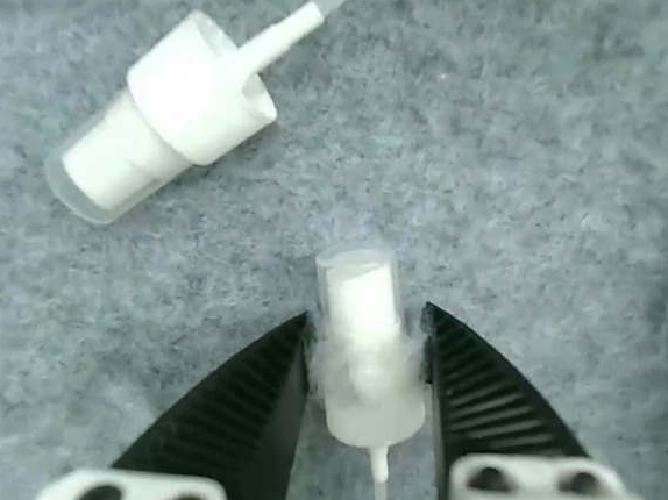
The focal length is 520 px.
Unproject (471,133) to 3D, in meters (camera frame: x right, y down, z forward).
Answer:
(0.030, -0.025, 0.113)

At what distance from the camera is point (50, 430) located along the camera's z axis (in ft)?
0.433

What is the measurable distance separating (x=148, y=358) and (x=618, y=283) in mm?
114

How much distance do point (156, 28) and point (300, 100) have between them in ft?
0.102

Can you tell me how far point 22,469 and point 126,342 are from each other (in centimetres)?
4.7

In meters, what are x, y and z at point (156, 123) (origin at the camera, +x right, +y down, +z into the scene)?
(-0.030, -0.022, 0.090)

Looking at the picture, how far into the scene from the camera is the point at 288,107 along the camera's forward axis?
0.359 ft

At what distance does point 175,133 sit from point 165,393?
6.9cm

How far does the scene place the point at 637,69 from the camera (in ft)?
0.363

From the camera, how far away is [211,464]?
0.269 feet

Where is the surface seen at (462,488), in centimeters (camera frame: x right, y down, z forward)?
(1.8, 3.3, 7.4)

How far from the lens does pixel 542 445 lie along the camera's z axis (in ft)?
0.273

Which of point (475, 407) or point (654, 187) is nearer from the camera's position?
point (475, 407)

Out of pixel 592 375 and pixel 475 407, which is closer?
pixel 475 407

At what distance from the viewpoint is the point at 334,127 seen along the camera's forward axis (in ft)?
0.365

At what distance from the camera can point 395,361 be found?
10.7 centimetres

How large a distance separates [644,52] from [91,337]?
5.41 inches

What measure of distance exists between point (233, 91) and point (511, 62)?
59 mm

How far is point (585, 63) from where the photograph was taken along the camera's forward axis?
0.110 m

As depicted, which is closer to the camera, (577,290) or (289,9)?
(289,9)

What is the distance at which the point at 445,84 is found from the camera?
0.360 feet
